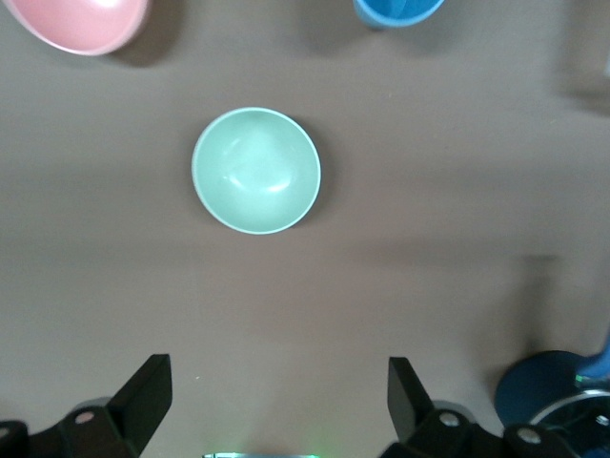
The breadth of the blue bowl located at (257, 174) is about 6 inches.
